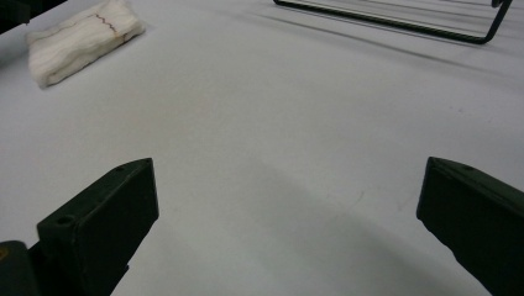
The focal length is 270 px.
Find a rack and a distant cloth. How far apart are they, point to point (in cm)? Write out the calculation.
Rack: pixel (396, 21), depth ≈ 22.0 cm
Distant cloth: pixel (83, 37), depth ≈ 32.3 cm
Offset in the image plane ≈ 32.8 cm
Depth offset = 32.3 − 22.0 = 10.3 cm
Straight-line distance = √(offset in the image plane² + depth offset²) = √(32.8² + 10.3²) = 34.4 cm
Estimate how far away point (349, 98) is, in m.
0.18
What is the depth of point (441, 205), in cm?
8.1
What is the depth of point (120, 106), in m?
0.24
